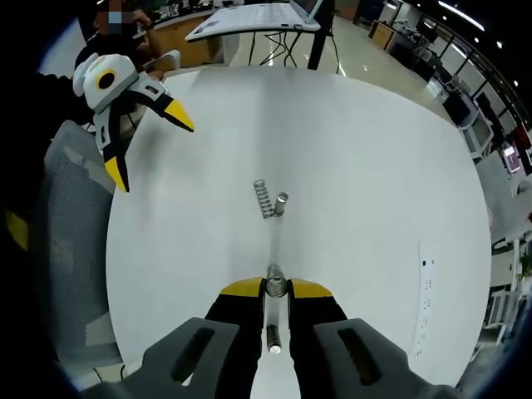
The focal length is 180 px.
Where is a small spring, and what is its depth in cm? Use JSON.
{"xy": [259, 186], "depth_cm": 24.4}
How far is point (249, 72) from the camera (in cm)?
33.6
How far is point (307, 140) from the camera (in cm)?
27.9
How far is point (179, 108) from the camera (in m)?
0.17
